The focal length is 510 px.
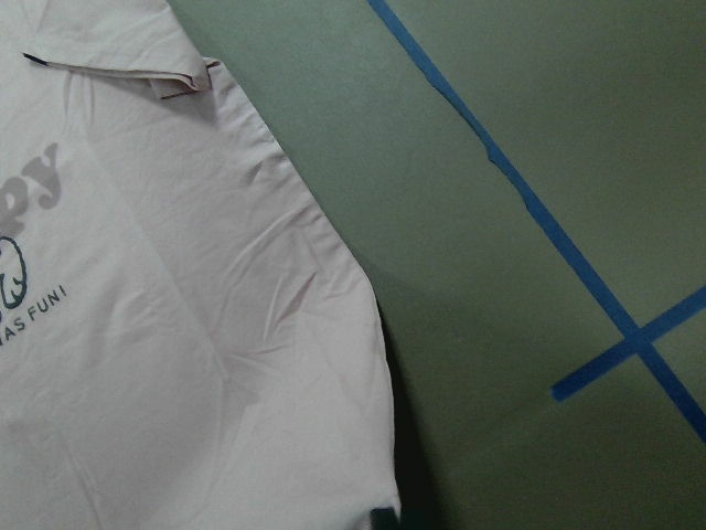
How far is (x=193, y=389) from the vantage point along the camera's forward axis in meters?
0.340

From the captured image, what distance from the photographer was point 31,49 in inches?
16.17

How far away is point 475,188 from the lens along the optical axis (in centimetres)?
33.3

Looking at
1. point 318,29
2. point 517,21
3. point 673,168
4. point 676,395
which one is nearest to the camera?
point 676,395

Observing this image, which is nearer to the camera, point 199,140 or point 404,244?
point 404,244

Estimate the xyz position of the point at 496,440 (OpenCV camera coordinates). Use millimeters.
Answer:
(85, 105, 304)

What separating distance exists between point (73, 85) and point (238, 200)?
0.567 feet

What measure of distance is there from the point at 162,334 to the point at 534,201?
10.34 inches

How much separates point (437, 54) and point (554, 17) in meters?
0.081

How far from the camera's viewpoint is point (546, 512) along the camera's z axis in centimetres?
29.3

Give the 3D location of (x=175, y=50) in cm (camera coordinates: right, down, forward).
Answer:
(-13.3, -15.9, 38.0)

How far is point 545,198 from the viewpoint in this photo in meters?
0.324

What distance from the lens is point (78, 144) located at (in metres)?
0.389

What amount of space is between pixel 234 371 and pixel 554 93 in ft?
0.914

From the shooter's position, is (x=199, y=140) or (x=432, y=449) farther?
(x=199, y=140)

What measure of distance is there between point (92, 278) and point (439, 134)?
26.5 centimetres

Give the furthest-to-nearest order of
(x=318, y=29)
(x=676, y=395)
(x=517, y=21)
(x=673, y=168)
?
(x=318, y=29) → (x=517, y=21) → (x=673, y=168) → (x=676, y=395)

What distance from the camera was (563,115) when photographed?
1.085 ft

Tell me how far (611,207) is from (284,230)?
21.1cm

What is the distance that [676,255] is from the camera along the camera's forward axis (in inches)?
12.00

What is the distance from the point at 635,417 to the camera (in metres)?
0.294

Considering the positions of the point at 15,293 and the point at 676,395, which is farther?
the point at 15,293

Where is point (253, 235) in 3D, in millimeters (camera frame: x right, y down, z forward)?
(-70, -19, 352)
